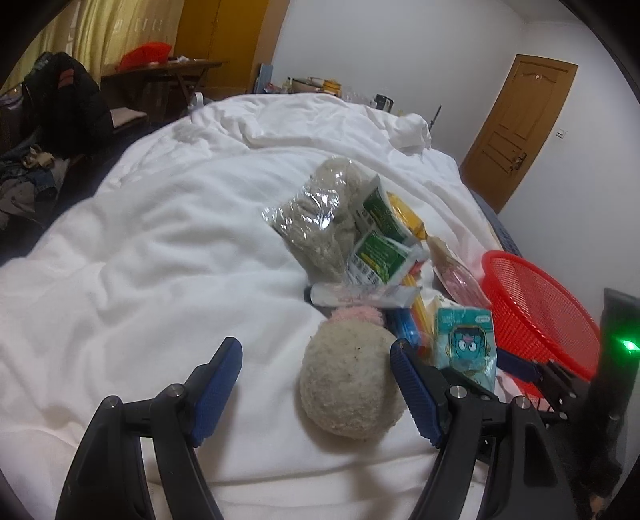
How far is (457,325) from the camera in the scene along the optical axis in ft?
0.55

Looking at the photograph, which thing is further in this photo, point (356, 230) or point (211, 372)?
point (356, 230)

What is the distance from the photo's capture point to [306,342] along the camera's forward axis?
17.6 cm

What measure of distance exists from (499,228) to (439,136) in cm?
156.6

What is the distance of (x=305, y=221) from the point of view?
0.24m

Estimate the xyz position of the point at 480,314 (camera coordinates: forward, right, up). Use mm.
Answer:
(171, 138, -32)

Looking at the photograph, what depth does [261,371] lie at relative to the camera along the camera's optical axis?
0.14m

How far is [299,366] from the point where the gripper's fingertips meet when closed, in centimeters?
3.7

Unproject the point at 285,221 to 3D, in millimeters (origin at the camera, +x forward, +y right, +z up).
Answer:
(235, -30, 52)

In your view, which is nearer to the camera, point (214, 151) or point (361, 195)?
point (361, 195)

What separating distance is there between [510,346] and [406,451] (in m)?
0.22

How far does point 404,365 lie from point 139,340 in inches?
6.12

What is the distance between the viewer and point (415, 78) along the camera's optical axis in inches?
63.02

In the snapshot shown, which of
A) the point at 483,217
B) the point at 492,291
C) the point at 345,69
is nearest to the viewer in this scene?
the point at 492,291

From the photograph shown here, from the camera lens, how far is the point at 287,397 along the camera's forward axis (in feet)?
0.44

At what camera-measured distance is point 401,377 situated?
98 mm

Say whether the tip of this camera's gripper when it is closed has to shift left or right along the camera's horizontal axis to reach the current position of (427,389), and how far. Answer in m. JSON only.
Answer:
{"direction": "right", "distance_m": 0.041}

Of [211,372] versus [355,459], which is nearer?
[211,372]

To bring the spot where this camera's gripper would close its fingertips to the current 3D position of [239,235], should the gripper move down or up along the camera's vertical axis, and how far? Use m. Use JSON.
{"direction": "up", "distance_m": 0.069}

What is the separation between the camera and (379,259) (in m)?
0.23

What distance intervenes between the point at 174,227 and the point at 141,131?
1259 millimetres

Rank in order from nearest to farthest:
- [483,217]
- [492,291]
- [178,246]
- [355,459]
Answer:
[355,459]
[178,246]
[492,291]
[483,217]

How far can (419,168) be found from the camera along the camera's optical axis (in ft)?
1.99

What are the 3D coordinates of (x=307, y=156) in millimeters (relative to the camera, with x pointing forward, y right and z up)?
(326, -12, 171)

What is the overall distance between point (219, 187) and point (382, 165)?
1.122 feet

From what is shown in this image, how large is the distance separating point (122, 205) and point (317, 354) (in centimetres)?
22.0

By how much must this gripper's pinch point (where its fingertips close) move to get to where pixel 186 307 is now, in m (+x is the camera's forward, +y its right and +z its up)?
(0.020, -0.089, 0.013)
